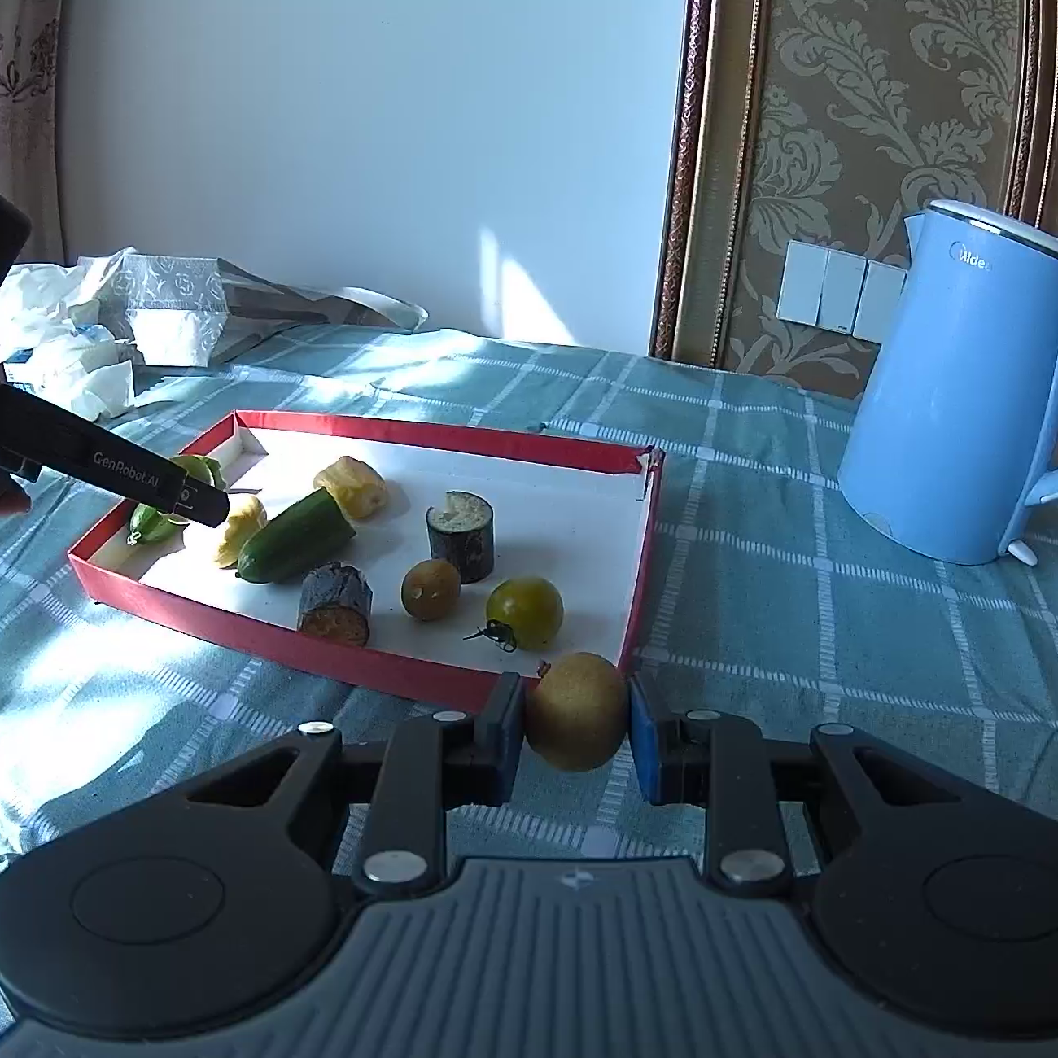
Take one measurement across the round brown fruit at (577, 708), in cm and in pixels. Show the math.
Actual span: about 2.7 cm
Endpoints: (574, 772), (580, 653)
Apparent span = sqrt((580 - 574)^2 + (772 - 653)^2) = 119 px
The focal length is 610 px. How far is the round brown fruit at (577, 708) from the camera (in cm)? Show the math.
Distance = focal length * actual span / apparent span = 610 * 2.7 / 119 = 13.8 cm
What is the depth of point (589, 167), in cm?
62.3
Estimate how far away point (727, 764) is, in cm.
8.0
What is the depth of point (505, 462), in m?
0.39
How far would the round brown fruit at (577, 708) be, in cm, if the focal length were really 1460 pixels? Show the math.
Distance = focal length * actual span / apparent span = 1460 * 2.7 / 119 = 33.1 cm
